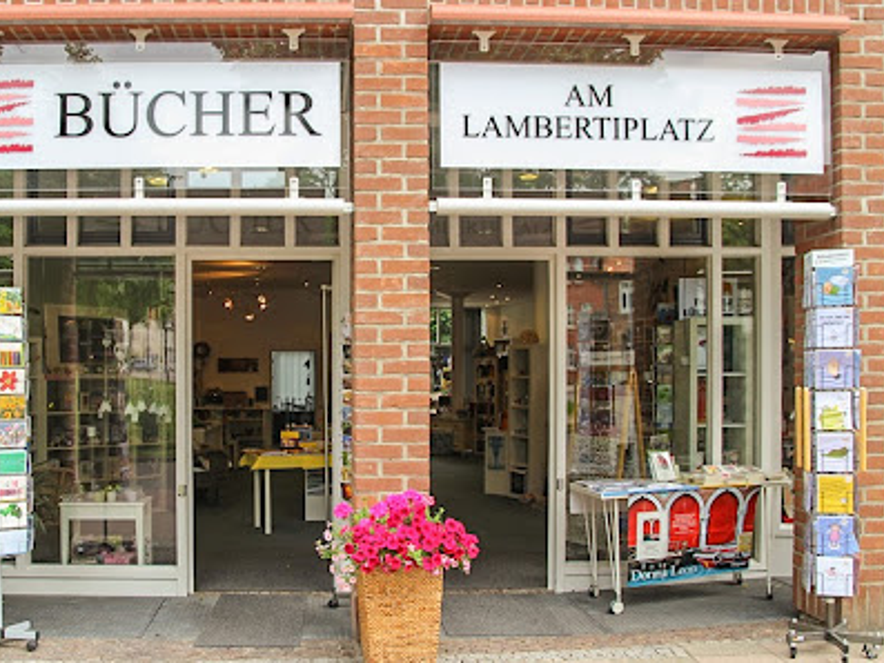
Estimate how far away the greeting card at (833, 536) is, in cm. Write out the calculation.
Opposite edges: (813, 536), (857, 536)
Actual size ≈ 24.9 cm
Apparent size = 857 - 813 = 44 px
Focal length ≈ 900 px
Distance = focal length × actual size / apparent size = 900 × 24.9 / 44 = 509.3 cm
